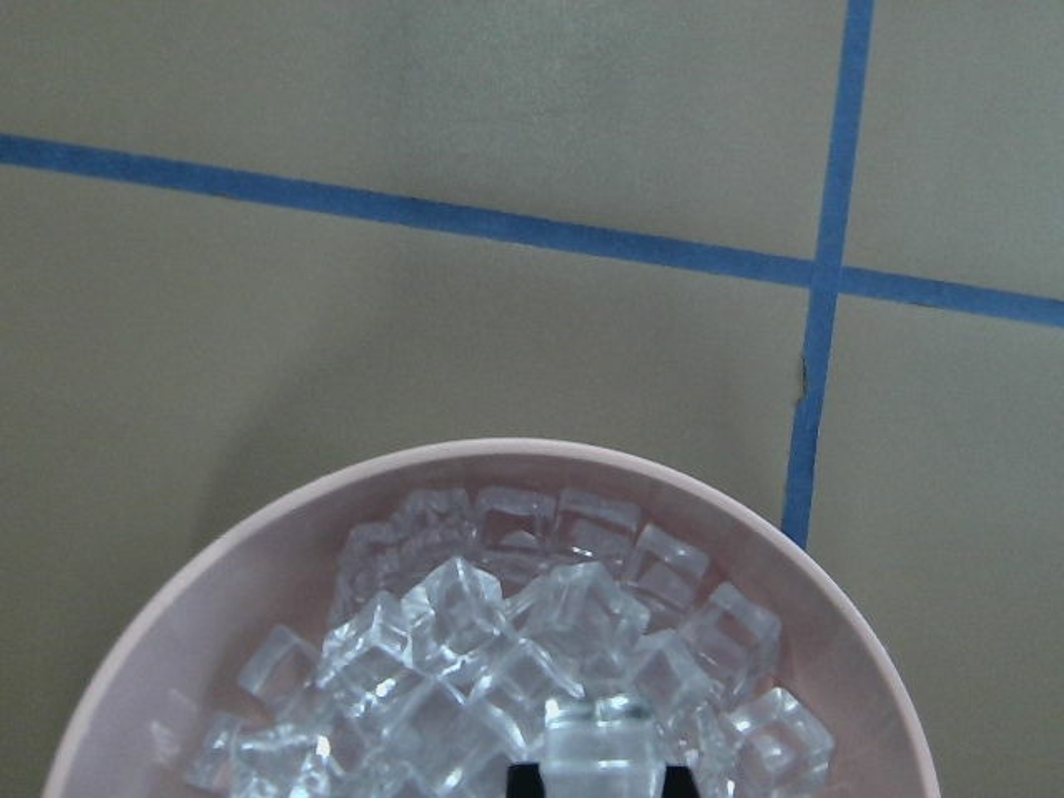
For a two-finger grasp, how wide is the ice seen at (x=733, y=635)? 1.1 in.
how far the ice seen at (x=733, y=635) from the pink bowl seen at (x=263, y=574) 5.1 in.
